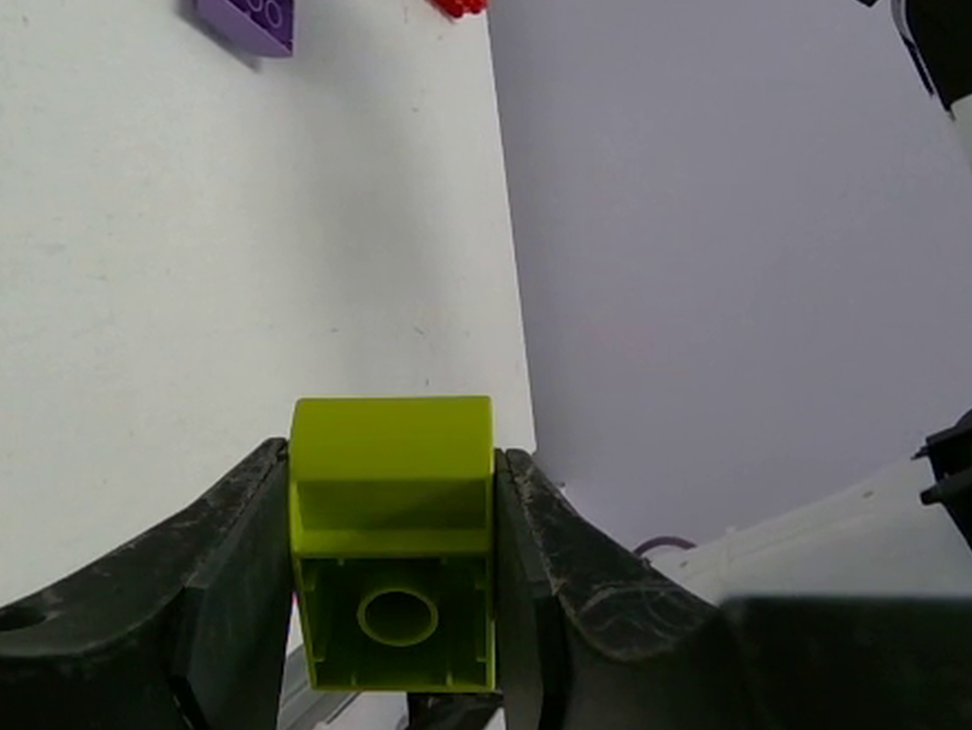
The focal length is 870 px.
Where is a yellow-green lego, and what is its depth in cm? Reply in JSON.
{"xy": [388, 473], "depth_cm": 13.2}
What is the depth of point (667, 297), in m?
0.816
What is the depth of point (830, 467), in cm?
78.5
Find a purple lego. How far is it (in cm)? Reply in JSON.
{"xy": [240, 1], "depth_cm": 40.1}
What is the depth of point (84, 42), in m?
0.336
